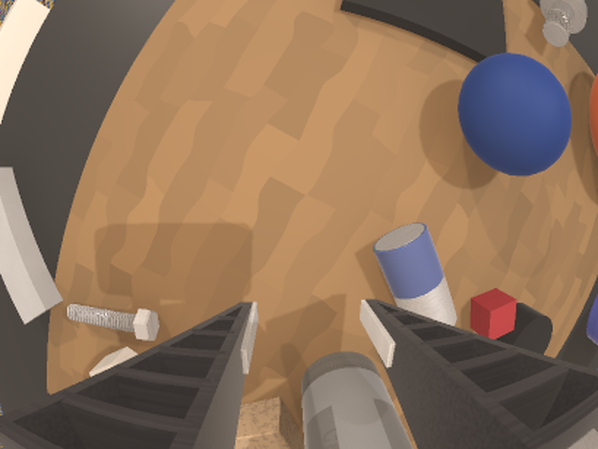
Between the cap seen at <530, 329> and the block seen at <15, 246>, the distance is 12.0 inches.
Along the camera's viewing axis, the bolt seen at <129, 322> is 4.7 inches out.
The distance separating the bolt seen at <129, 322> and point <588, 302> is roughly 13.4 inches.
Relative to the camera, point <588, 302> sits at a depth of 5.8 inches.
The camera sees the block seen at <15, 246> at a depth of 4.2 inches.
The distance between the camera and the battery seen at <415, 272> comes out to 4.2 inches.
